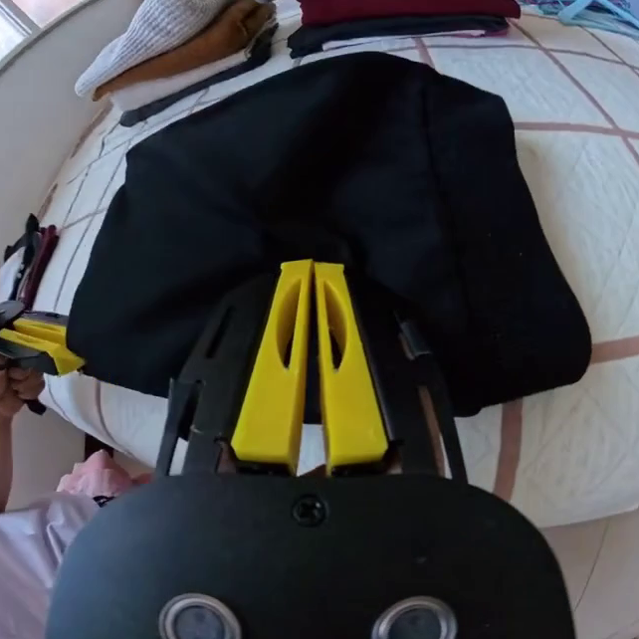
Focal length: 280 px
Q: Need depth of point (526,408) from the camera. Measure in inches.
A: 5.4 in, roughly.
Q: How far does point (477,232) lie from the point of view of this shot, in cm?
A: The depth is 14.3 cm.
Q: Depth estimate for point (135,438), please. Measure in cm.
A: 24.0 cm.
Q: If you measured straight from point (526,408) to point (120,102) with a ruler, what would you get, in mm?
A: They're about 795 mm apart.
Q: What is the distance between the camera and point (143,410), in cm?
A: Somewhere near 23.0 cm.
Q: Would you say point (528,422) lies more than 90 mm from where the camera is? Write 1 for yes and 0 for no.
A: 1
